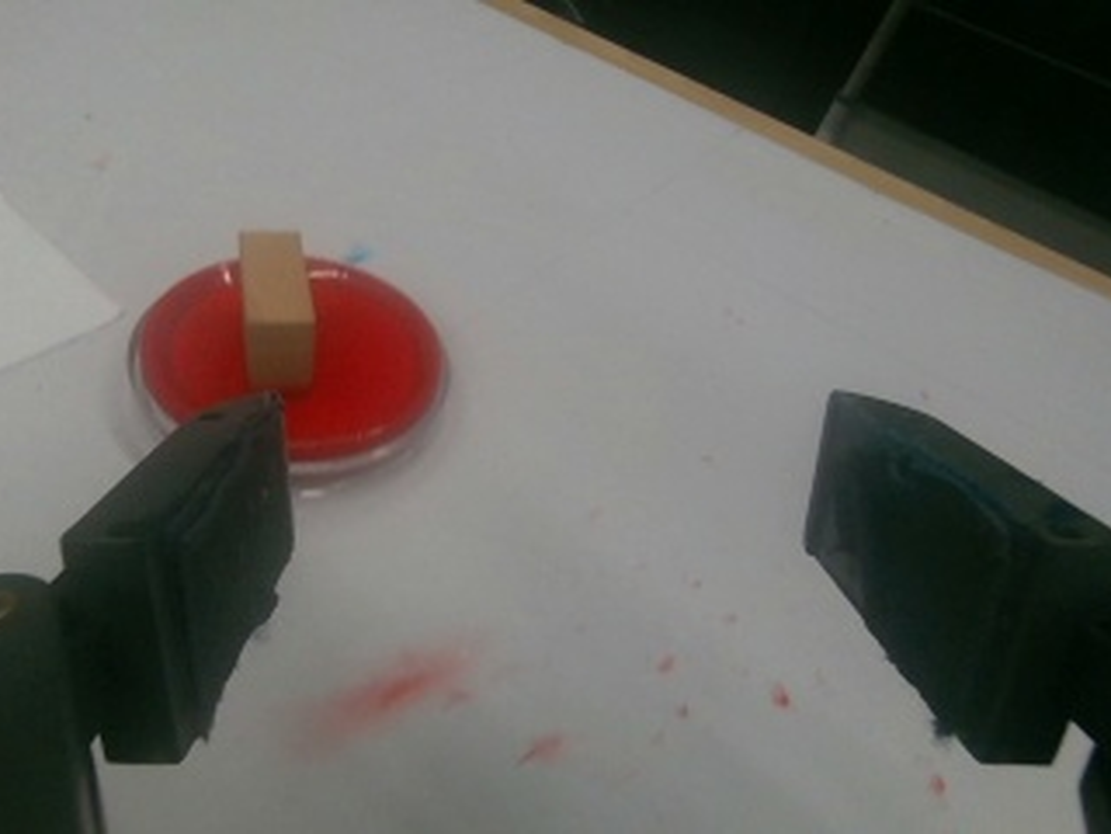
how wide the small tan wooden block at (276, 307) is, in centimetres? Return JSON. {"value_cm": 1.5}
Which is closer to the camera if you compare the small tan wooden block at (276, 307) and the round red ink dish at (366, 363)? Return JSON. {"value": "small tan wooden block"}
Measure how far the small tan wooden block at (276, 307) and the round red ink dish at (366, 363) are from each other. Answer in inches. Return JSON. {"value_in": 1.4}
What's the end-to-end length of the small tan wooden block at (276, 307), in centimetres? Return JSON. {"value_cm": 3.9}
